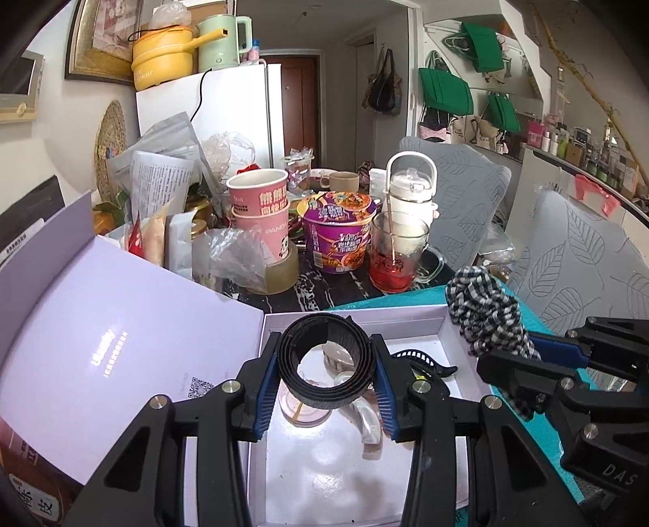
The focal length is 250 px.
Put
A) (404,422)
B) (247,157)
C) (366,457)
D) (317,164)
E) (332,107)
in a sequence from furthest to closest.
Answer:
(317,164) → (332,107) → (247,157) → (366,457) → (404,422)

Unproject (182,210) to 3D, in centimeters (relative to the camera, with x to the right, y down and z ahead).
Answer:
(-22.9, -10.5, 35.2)

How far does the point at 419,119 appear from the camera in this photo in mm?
1454

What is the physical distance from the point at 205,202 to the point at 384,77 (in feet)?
6.665

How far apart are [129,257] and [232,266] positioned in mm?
119

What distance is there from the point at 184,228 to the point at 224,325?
12.9 centimetres

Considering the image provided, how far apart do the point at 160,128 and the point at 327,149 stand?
3441 millimetres

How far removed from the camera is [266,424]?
0.073 metres

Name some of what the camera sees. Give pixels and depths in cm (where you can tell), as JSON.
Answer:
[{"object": "raised lid", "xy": [134, 324], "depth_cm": 16.2}, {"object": "open white box", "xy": [353, 320]}, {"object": "black hair clip", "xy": [426, 361], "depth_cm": 25.1}, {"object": "black ring", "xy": [327, 361]}]

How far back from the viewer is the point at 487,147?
1694 mm

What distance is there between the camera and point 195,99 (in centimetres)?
56.8

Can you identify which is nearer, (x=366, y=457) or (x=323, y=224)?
(x=366, y=457)

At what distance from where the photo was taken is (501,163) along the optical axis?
58.15 inches

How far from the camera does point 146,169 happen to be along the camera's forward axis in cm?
30.3

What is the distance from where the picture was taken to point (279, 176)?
337mm

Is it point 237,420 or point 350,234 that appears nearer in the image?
point 237,420

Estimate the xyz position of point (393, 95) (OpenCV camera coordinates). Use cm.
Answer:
(56.2, -143.4, 156.4)

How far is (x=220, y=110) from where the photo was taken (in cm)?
62.6
